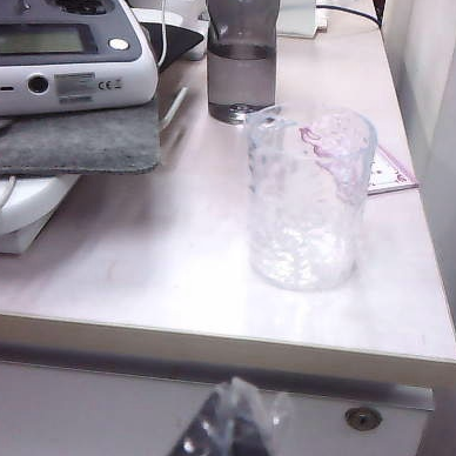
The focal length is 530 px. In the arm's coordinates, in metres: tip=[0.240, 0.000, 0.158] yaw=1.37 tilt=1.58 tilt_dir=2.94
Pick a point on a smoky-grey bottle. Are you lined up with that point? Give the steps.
Smoky-grey bottle: at (240, 24)
Spot straight below the gripper: below the picture
Gap right in the picture ~ -0.027 m
Gap up in the picture ~ 0.445 m
Picture right, in the arm's axes = (cos(yaw), sin(yaw)) = (cos(1.37), sin(1.37)) = (0.199, 0.980)
Picture up, in the arm's axes = (-sin(yaw), cos(yaw)) = (-0.980, 0.199)
Move = gap right * picture right + gap up * picture up = -0.027 * (0.199, 0.980) + 0.445 * (-0.980, 0.199) = (-0.441, 0.062) m
Target = tip + move = (0.240, 0.000) + (-0.441, 0.062) = (-0.201, 0.062) m
Distance to move = sqrt((-0.441)**2 + 0.062**2) = 0.445 m
Lined up (within 0.02 m)? 0.445 >= 0.02, so no
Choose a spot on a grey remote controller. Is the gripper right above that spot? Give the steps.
Grey remote controller: at (20, 44)
Spot straight below the gripper: below the picture
Gap right in the picture ~ -0.169 m
Gap up in the picture ~ 0.309 m
Picture right, in the arm's axes = (cos(yaw), sin(yaw)) = (cos(1.37), sin(1.37)) = (0.199, 0.980)
Picture up, in the arm's axes = (-sin(yaw), cos(yaw)) = (-0.980, 0.199)
Move = gap right * picture right + gap up * picture up = -0.169 * (0.199, 0.980) + 0.309 * (-0.980, 0.199) = (-0.336, -0.104) m
Target = tip + move = (0.240, 0.000) + (-0.336, -0.104) = (-0.096, -0.104) m
Distance to move = sqrt((-0.336)**2 + (-0.104)**2) = 0.352 m
Lined up (within 0.02 m)? 0.352 >= 0.02, so no
